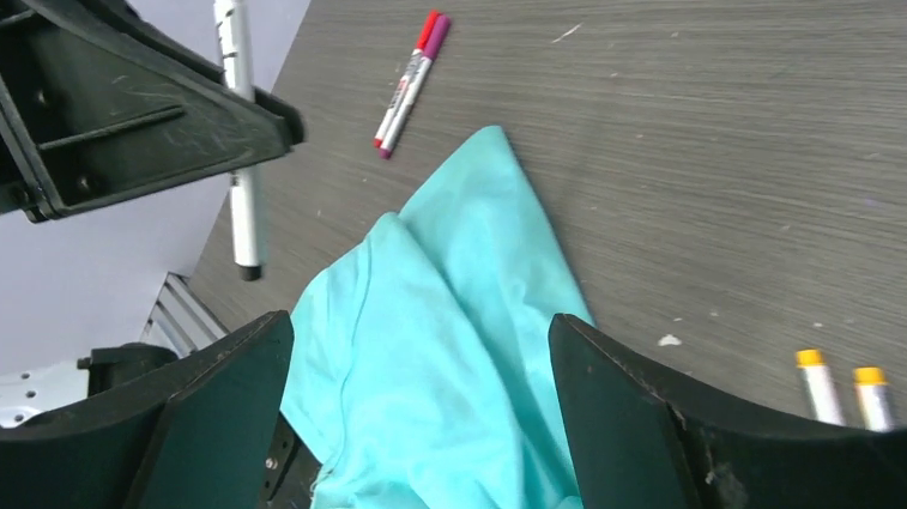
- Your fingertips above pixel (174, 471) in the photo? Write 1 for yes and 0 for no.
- 1.
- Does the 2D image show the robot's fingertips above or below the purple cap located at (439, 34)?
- Below.
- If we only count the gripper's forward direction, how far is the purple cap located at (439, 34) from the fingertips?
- Approximately 38.5 cm.
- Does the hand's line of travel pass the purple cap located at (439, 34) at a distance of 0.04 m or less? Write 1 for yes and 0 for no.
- 0
